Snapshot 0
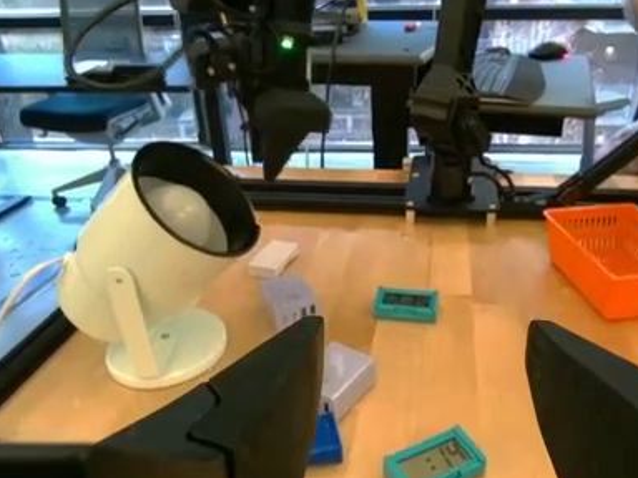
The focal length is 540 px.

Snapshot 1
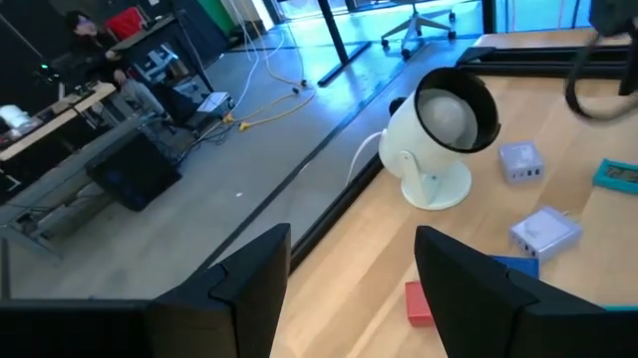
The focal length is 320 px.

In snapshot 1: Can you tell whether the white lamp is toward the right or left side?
Right
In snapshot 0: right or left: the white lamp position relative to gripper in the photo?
Left
